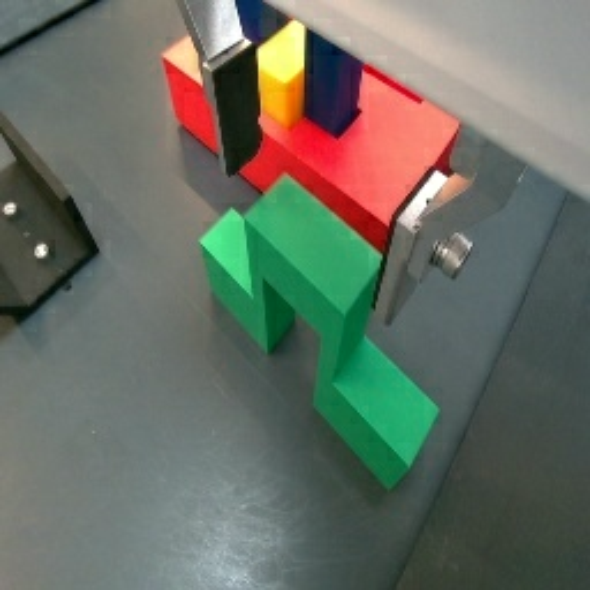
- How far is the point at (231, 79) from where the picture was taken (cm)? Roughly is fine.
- 15 centimetres
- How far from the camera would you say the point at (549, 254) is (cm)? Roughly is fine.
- 27 centimetres
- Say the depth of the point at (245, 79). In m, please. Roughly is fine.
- 0.15 metres
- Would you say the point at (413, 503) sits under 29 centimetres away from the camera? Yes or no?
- yes
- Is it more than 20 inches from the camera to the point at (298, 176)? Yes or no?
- no
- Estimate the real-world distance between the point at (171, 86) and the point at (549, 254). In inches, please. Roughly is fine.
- 13 inches
